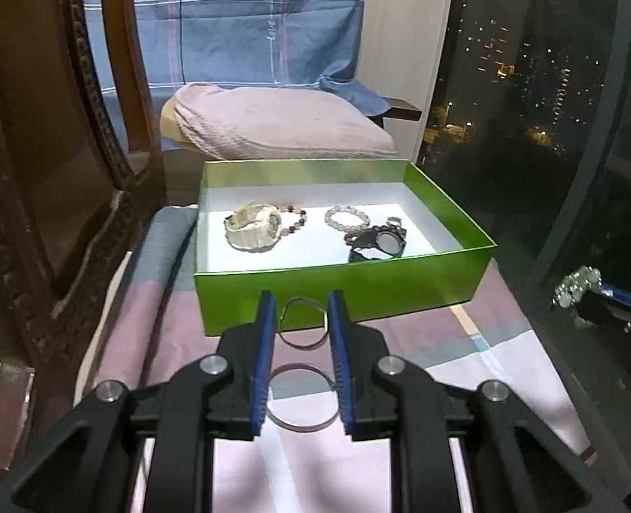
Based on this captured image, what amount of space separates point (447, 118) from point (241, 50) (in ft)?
2.621

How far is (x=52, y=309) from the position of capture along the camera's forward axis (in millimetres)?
151

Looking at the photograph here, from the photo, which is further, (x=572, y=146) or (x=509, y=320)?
(x=572, y=146)

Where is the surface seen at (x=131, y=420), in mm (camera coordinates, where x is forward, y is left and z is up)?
(65, 42, -40)

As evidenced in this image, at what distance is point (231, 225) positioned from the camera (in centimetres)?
37.8

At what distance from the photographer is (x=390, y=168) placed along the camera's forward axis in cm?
45.1

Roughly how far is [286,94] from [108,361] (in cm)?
64.4

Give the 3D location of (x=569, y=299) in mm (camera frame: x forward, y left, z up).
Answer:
(163, -151, -31)

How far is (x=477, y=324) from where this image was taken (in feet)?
1.056

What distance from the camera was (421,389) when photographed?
0.235ft

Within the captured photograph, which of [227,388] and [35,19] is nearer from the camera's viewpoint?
[227,388]

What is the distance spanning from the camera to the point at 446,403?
73 millimetres

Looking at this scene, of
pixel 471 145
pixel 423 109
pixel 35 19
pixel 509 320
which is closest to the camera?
pixel 35 19

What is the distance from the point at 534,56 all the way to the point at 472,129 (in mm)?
371

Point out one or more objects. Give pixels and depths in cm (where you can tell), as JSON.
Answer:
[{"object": "pale pink bead bracelet", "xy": [346, 216]}, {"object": "dark window", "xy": [607, 109]}, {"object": "silver bangle", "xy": [302, 347]}, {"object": "black watch", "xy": [378, 243], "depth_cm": 39.3}, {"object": "green box", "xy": [344, 286]}, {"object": "cream watch", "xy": [254, 223], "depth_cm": 36.3}]

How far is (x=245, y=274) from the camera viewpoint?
0.801 feet

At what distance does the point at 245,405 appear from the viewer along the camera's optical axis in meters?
0.071

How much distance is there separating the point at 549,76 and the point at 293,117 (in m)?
0.744
